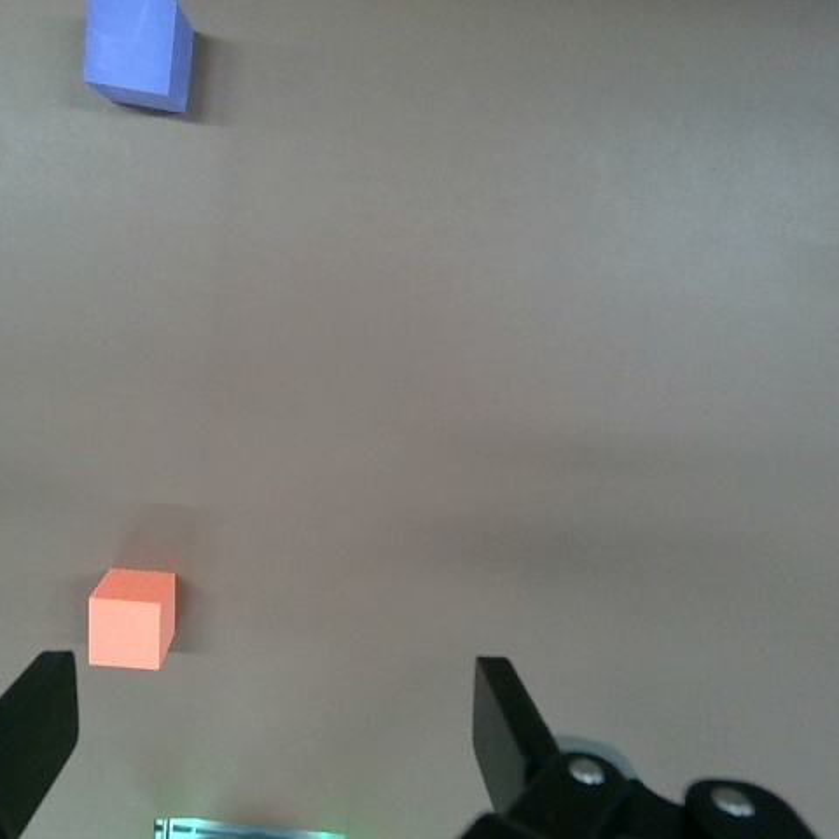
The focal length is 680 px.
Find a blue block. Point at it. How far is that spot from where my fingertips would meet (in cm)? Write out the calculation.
Where the fingertips would meet: pixel (281, 668), depth ≈ 16.4 cm
Blue block: pixel (137, 39), depth ≈ 45.7 cm
Forward = object depth - fingertip depth = 45.7 - 16.4 = 29.3 cm
Right of the fingertips ≈ -11.8 cm
Down from the fingertips ≈ -32.1 cm
Total distance = sqrt(forward^2 + right^2 + down^2) = sqrt(29.3^2 + (-11.8)^2 + (-32.1)^2) = 45.0 cm
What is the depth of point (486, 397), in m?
0.578
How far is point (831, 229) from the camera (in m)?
0.547
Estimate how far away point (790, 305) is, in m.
0.561
